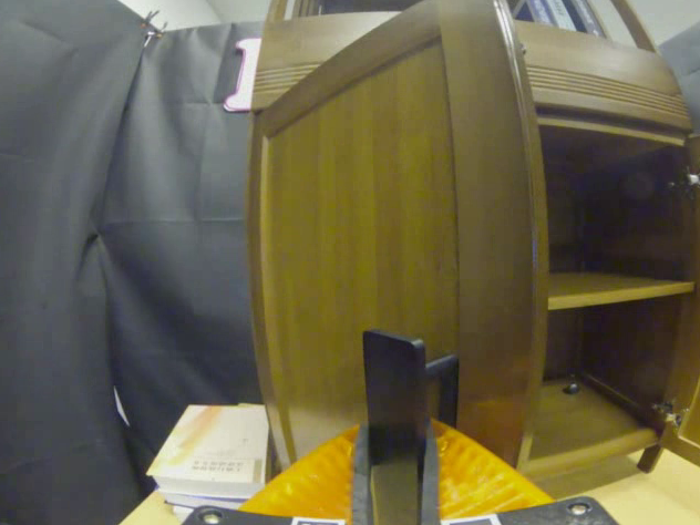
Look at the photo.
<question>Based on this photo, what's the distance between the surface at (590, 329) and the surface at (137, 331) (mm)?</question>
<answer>about 1144 mm</answer>
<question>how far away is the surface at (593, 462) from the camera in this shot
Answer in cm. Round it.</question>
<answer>about 36 cm</answer>
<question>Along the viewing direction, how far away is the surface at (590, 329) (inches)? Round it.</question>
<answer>about 25 in</answer>
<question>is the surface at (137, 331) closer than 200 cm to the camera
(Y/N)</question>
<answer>Y</answer>
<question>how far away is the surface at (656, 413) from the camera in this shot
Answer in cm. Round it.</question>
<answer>about 37 cm</answer>
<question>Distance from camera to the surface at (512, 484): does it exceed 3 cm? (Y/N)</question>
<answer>Y</answer>
